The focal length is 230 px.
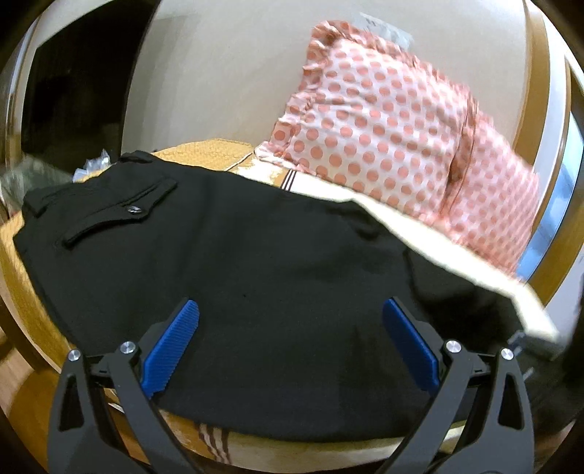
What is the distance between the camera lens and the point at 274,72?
1.596ft

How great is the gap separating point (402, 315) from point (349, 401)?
53 mm

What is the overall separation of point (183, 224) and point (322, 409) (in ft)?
0.477

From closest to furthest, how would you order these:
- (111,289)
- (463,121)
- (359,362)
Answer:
(111,289) → (359,362) → (463,121)

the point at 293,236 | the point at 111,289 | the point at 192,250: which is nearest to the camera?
the point at 111,289

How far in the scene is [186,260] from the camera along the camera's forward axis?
0.126 metres

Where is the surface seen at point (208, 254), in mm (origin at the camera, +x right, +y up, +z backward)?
(-53, -10, -137)

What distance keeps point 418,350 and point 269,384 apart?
68 mm

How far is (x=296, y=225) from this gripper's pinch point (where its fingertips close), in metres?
0.085

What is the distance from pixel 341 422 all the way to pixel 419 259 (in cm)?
19.2

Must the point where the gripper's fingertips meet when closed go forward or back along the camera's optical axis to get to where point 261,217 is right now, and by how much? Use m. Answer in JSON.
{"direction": "forward", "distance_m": 0.059}

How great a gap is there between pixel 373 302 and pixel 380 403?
0.077m

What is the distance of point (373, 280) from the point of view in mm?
176

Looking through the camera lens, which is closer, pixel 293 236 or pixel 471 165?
pixel 293 236

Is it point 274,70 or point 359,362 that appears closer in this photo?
point 359,362

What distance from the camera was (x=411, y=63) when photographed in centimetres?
40.2

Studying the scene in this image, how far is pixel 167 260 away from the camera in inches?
4.72

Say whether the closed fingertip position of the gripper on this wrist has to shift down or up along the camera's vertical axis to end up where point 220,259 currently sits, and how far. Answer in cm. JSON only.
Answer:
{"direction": "up", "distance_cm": 2.1}

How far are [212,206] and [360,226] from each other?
0.162m

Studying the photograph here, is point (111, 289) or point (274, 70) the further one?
point (274, 70)

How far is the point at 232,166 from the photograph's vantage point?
14.16 inches

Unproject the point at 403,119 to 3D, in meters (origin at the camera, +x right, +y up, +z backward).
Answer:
(0.260, 0.277, -0.417)

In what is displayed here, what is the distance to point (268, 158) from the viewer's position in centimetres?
45.8

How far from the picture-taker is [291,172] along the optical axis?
437 mm

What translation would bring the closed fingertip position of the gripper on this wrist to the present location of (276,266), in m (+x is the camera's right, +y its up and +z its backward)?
(-0.010, 0.016, -0.023)

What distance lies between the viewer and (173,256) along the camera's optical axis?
0.124 meters

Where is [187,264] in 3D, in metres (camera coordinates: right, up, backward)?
(-0.063, -0.015, -0.125)
